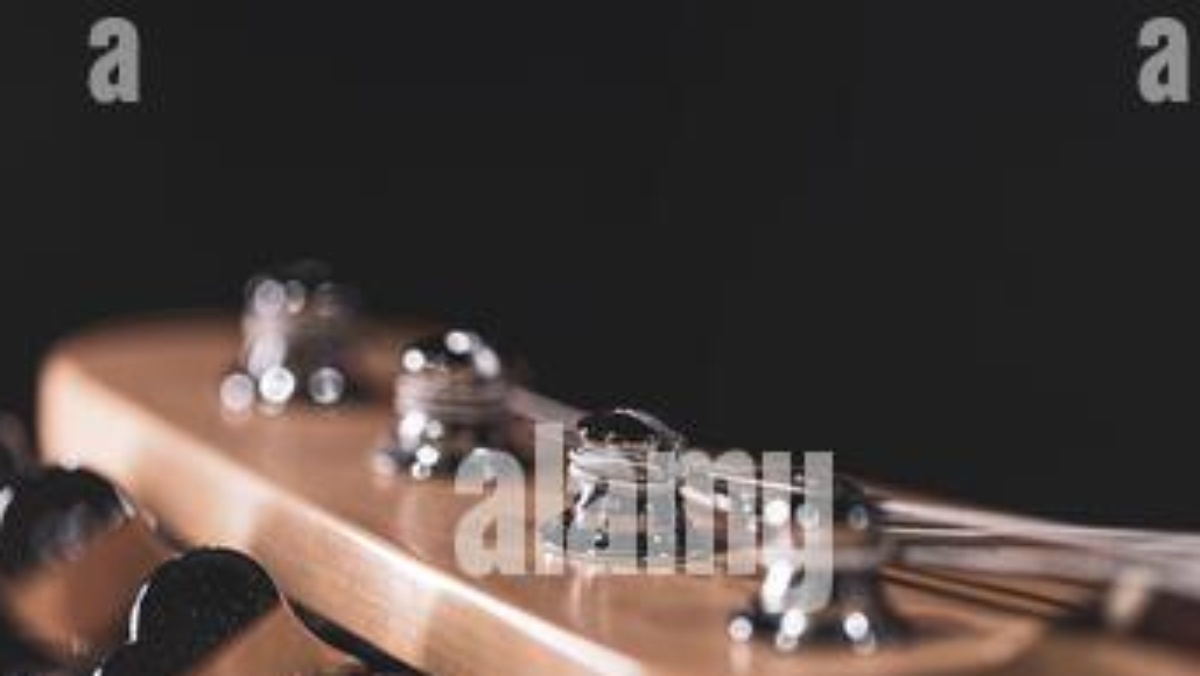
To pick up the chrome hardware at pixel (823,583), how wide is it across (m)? A gripper closing on the chrome hardware at pixel (823,583) needs an opening of about 0.019 m.
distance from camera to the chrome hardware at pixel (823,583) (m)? The range from the camera to the chrome hardware at pixel (823,583) is 0.441 m.
